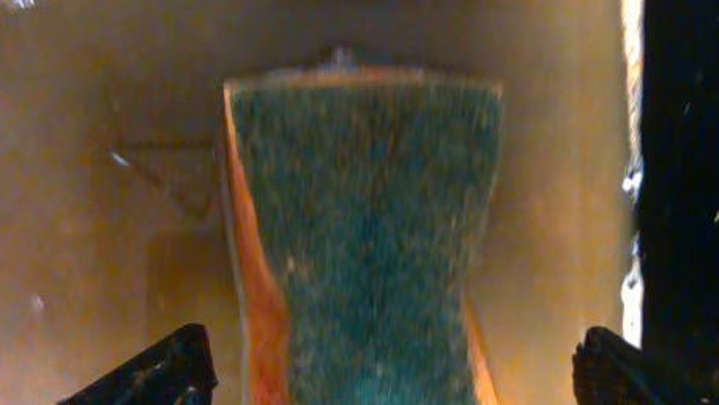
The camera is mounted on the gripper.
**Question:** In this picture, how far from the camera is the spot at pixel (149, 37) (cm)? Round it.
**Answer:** approx. 11 centimeters

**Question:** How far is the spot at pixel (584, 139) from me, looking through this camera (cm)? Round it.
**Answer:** approx. 13 centimeters

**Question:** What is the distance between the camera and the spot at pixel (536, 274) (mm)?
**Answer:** approx. 128 millimeters

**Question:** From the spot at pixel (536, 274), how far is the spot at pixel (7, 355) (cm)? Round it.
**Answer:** approx. 12 centimeters

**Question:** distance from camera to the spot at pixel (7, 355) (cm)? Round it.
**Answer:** approx. 11 centimeters

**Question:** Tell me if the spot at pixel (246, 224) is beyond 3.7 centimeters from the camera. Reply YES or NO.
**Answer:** YES

